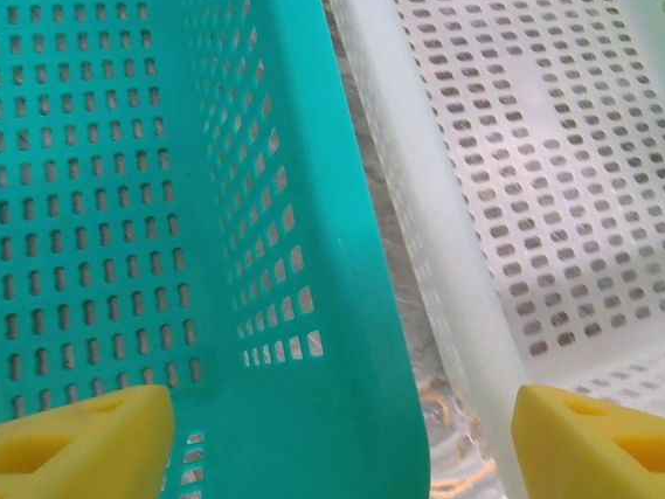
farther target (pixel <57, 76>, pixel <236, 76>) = Pixel <57, 76>
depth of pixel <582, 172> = 237 mm
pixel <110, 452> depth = 72 mm
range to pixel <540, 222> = 225 mm
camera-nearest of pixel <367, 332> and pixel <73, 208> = Pixel <367, 332>
